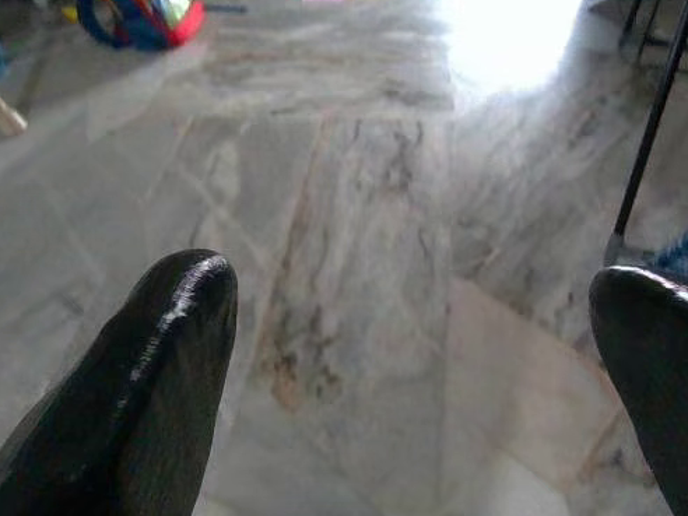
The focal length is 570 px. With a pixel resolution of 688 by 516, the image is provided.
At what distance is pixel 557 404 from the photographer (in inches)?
33.26

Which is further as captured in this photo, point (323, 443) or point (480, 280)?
point (480, 280)

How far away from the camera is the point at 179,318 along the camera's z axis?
0.252ft

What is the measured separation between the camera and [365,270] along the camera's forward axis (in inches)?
40.42

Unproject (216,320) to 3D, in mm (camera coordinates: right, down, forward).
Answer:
(-19, 10, 88)

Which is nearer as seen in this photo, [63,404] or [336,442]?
[63,404]

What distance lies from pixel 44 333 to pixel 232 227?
366 millimetres

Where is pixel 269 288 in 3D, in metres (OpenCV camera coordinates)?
(-0.128, 0.055, 1.014)

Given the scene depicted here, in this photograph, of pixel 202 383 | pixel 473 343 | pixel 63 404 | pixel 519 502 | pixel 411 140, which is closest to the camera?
pixel 63 404

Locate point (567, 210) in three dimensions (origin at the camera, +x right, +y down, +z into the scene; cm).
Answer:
(44.2, -9.3, 109.1)

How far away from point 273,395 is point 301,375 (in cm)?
5.2

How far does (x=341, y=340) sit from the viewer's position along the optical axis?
36.95 inches

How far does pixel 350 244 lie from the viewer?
1.07 meters

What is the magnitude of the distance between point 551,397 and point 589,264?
0.28m

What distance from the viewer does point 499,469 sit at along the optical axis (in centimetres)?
79.5

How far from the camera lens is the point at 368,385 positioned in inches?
34.93

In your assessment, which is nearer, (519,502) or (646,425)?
(646,425)

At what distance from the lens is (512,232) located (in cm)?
106.5

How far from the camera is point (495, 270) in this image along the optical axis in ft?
3.31

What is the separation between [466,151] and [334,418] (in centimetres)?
66.0

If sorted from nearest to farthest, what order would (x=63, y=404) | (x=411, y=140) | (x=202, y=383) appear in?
(x=63, y=404) < (x=202, y=383) < (x=411, y=140)

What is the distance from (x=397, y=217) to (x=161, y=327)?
1.04 metres

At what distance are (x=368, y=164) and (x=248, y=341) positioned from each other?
0.48m
